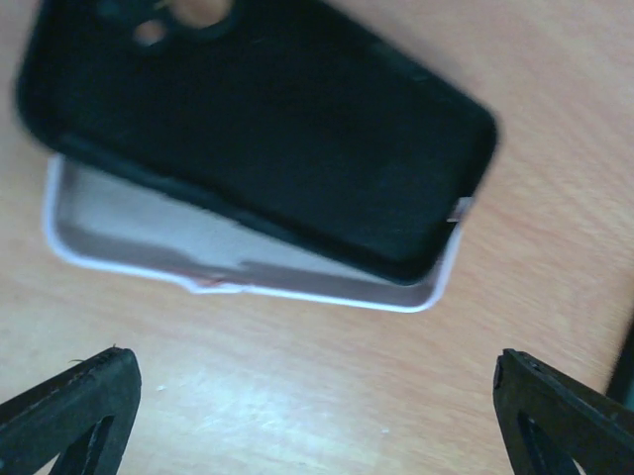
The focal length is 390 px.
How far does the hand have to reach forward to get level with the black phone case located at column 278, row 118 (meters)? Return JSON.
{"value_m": 0.063}
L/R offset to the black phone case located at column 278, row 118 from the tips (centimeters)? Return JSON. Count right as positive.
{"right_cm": -1.3}
